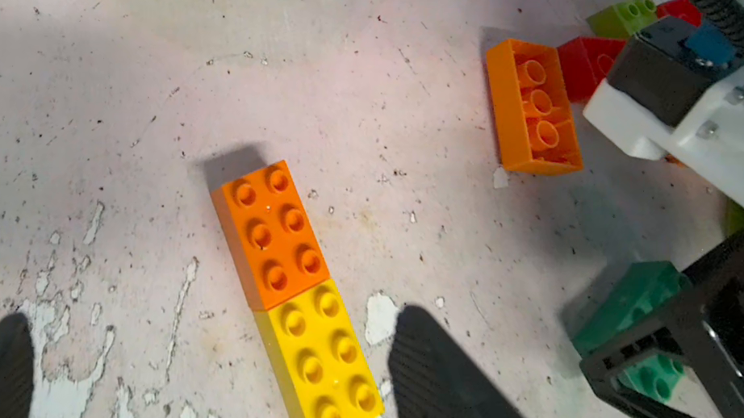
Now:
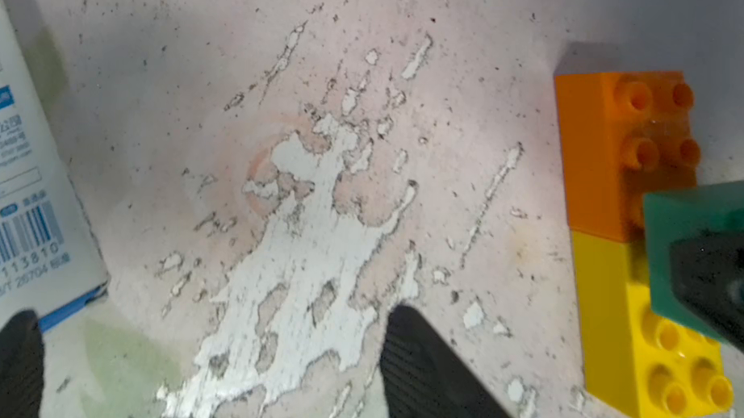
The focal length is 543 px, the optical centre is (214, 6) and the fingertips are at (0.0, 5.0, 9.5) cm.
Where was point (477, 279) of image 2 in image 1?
[183, 386]
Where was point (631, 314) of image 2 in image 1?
[288, 363]
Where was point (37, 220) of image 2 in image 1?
out of view
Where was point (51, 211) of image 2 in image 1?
out of view
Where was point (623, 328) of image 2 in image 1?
[288, 378]
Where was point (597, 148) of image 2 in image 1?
[238, 241]
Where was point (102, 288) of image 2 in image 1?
out of view
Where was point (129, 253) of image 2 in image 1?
out of view
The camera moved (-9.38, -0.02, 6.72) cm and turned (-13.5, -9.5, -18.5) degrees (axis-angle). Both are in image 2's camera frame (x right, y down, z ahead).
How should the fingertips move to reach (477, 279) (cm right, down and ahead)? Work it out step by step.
In image 1: (183, 386)
Lens distortion: small
Corrected for the turn = (183, 386) rotated by (13.5, 9.5, 18.5) degrees = (185, 207)
Parallax in x = 185 - 477 = -292 px
Pixels from centre = 185 - 214 = -29 px
Depth = (focal length * move right - pixels from centre * move ahead) / parallax = (543 * (-9.38) - (-29) * 6.72) / (-292) = (-5093.34 - (-194.88)) / (-292) = -4898.46 / (-292) = 16.8 cm
Right of the camera ≈ 8.2 cm
Down from the camera ≈ 7.9 cm
Offset = (right, down, depth) - fingertips = (8.2, 7.9, 16.8) - (0.0, 5.0, 9.5) = (8.2, 2.9, 7.3) cm
Between the fingers? no
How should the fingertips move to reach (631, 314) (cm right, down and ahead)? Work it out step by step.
In image 1: (288, 363)
Lens distortion: small
Corrected for the turn = (288, 363) rotated by (13.5, 9.5, 18.5) degrees = (279, 226)
Parallax in x = 279 - 631 = -352 px
Pixels from centre = 279 - 214 = 65 px
Depth = (focal length * move right - pixels from centre * move ahead) / parallax = (543 * (-9.38) - 65 * 6.72) / (-352) = (-5093.34 - 436.8) / (-352) = -5530.14 / (-352) = 15.7 cm
Right of the camera ≈ 12.1 cm
Down from the camera ≈ 8.3 cm
Offset = (right, down, depth) - fingertips = (12.1, 8.3, 15.7) - (0.0, 5.0, 9.5) = (12.1, 3.3, 6.2) cm
Between the fingers? no
